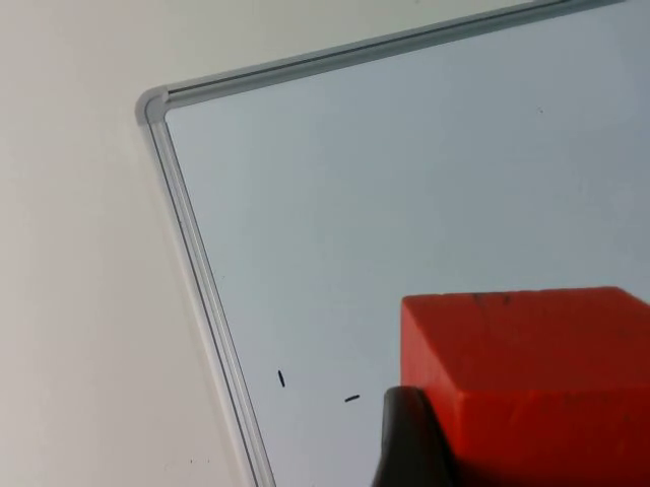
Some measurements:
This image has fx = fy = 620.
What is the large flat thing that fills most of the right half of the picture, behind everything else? A framed whiteboard
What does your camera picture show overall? A blurry red block and a dark object beside it are in the lower right, in front of a whiteboard with a grey frame and a few small black marks, set against a pale surface.
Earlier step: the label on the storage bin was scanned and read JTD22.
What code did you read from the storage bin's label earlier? JTD22
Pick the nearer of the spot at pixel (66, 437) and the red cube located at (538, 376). The red cube located at (538, 376).
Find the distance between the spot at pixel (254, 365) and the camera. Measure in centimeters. Approximately 38.5 centimeters.
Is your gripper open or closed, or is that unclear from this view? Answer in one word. Unclear
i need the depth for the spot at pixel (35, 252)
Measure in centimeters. Somewhere near 39.1 centimeters.
